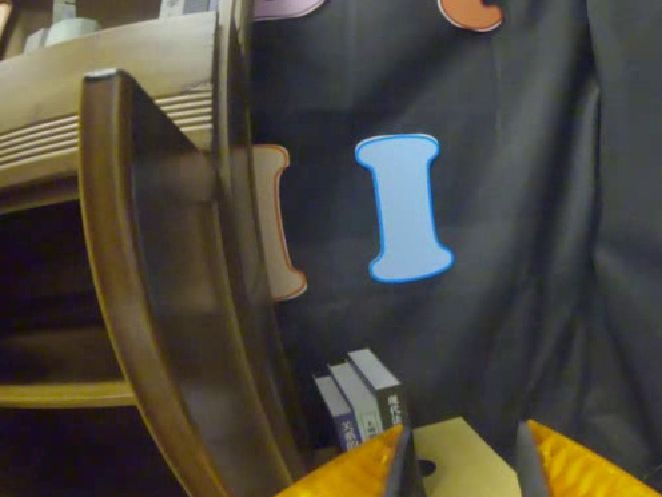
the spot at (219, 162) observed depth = 33.9 centimeters
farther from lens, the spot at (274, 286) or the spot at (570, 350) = the spot at (570, 350)
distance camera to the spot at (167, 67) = 31.5 centimeters
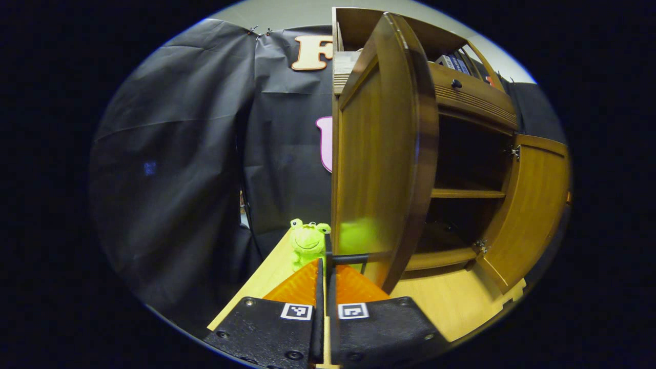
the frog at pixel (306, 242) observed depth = 44.6 centimeters
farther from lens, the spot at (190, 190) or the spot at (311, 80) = the spot at (311, 80)
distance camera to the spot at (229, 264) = 55.4 centimeters
